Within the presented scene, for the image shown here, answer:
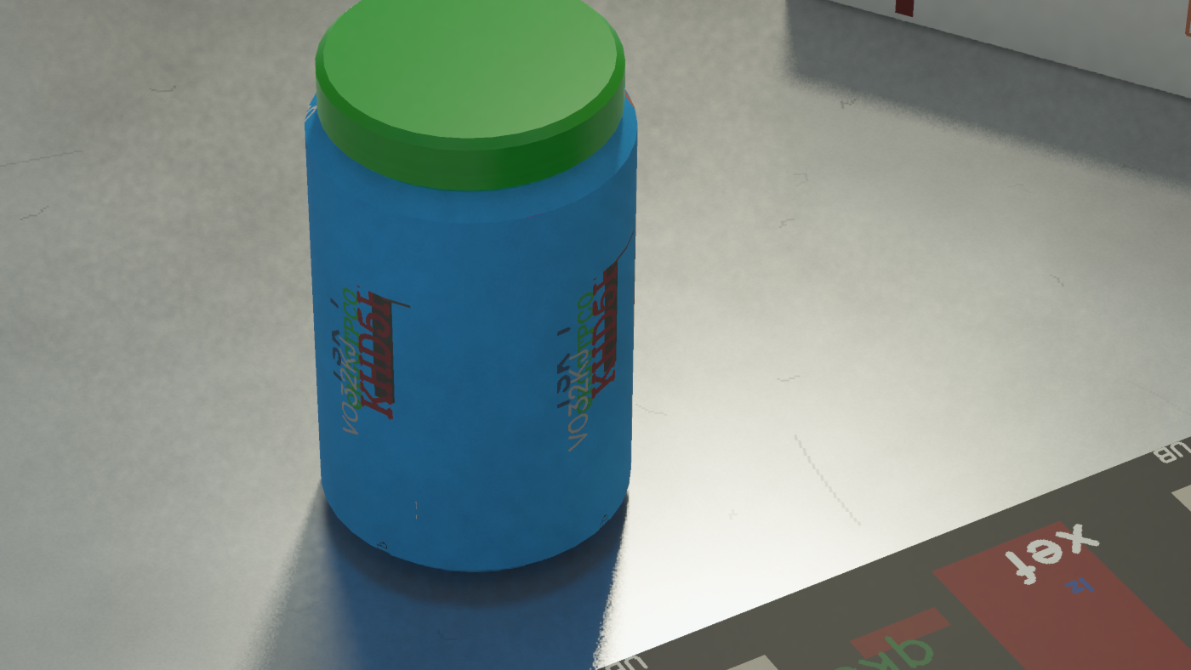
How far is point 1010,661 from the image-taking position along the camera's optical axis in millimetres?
897

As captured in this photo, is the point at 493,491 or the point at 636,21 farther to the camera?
the point at 636,21

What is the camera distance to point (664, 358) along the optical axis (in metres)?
1.018

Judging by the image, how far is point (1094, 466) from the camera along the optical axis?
986 mm

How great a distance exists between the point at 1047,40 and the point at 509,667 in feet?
0.979

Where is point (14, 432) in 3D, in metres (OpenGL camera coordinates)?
(-0.148, -0.025, -0.992)

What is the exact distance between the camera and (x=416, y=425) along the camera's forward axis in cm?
91.8

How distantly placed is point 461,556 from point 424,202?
4.10 inches

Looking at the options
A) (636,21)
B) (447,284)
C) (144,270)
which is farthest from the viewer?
(636,21)

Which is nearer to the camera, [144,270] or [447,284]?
[447,284]

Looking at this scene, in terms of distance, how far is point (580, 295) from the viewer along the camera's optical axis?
903mm

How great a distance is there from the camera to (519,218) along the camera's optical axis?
88.0 centimetres

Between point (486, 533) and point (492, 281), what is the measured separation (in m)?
0.077

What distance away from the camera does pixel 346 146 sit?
88.5cm

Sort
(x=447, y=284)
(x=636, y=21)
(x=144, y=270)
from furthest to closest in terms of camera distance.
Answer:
(x=636, y=21), (x=144, y=270), (x=447, y=284)

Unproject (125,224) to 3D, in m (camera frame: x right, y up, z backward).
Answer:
(-0.129, 0.030, -1.062)

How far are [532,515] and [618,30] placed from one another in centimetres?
24.3

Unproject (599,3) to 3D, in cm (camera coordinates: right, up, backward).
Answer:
(0.1, 9.8, -114.9)

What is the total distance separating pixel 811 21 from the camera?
3.750 ft

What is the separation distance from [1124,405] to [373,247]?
8.78 inches

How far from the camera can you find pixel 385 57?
2.934 ft

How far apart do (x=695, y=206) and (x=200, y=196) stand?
13.7cm
